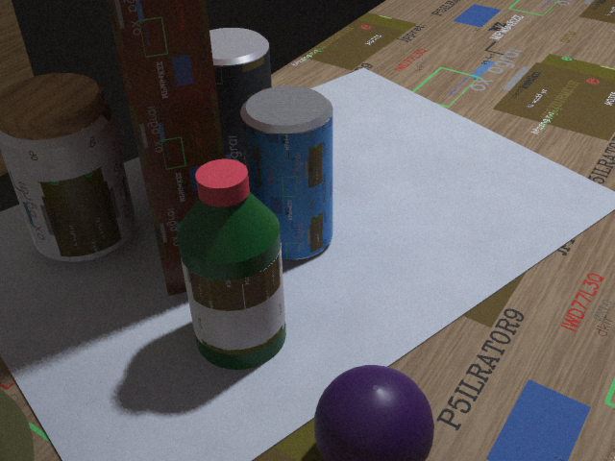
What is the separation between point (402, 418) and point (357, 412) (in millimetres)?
23

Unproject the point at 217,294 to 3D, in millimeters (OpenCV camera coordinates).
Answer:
(-54, 38, 412)

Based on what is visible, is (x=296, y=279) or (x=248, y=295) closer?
(x=248, y=295)

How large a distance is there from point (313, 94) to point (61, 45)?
2954 millimetres

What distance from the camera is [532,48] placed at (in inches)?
32.87

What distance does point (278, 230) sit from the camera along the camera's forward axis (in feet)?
1.367

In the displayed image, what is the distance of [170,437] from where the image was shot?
1.364ft

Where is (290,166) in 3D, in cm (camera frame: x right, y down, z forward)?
(-1.2, -4.5, 47.9)

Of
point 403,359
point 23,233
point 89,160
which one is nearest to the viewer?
point 403,359

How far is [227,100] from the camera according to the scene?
59.3 centimetres

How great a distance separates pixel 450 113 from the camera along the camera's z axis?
713 mm

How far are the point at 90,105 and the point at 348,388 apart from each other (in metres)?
0.271

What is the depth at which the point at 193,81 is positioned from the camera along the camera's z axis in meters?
0.412

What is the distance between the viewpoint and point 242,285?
16.08 inches

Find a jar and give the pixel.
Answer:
(66, 166)

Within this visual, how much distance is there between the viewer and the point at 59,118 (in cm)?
46.5

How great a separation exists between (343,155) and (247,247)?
28.0 cm

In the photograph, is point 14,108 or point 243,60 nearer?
point 14,108

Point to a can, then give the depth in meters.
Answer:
[292,164], 0.478 meters
